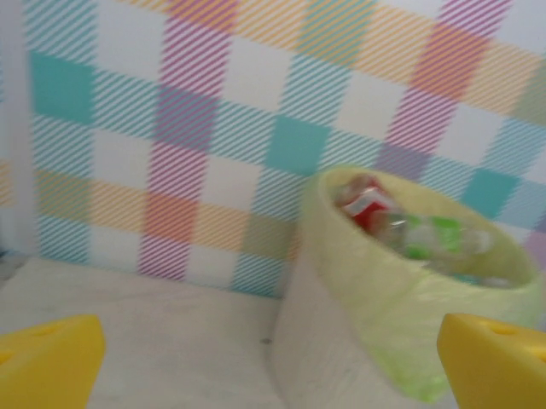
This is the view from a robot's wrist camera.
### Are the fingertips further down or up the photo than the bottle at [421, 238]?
The fingertips are further down in the photo.

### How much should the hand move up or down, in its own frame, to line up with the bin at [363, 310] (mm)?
It's 169 mm down in the gripper's frame.

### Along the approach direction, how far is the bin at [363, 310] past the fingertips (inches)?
7.3 in or so.

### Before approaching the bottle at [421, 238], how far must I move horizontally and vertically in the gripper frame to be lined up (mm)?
It's 186 mm right and 141 mm down.

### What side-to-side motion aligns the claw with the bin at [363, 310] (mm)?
95 mm right, more or less.

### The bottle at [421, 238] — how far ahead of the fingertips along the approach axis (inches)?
It's 10.9 in.

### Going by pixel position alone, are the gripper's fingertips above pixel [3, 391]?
Yes.

